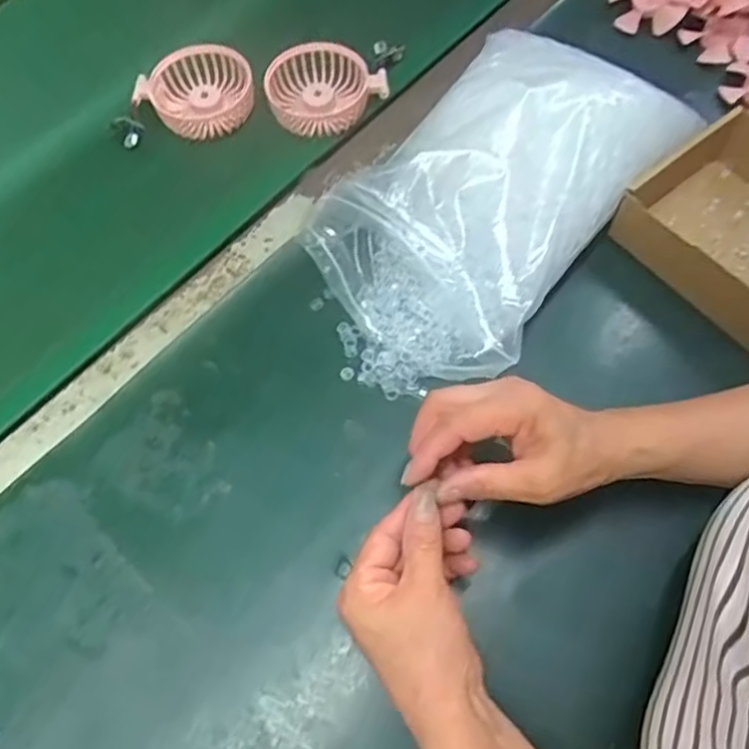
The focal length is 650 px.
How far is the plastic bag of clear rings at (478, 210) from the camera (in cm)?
47.2
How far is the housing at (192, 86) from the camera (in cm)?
57.6
